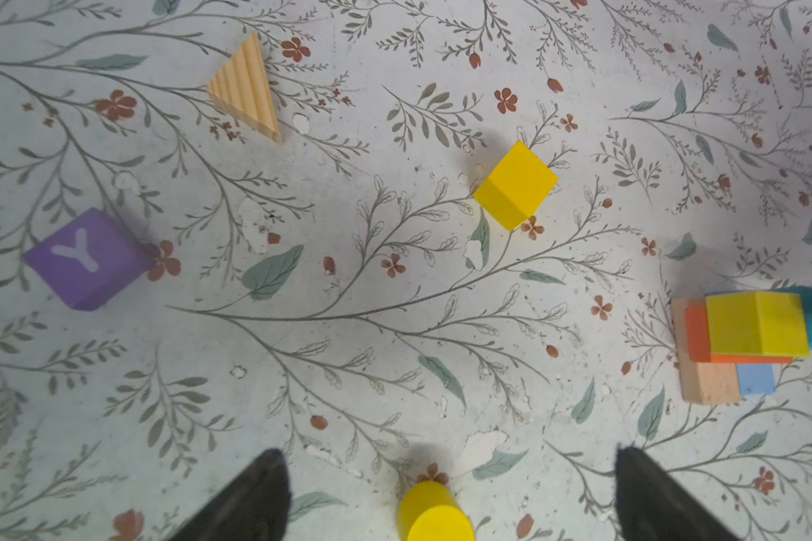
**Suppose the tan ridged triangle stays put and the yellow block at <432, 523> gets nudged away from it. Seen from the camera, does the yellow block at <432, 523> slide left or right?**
Right.

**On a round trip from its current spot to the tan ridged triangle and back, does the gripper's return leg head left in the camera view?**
No.

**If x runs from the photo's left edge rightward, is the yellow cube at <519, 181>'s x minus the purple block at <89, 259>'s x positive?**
Yes.

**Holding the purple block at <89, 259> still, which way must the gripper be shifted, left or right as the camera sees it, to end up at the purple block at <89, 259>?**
Left.

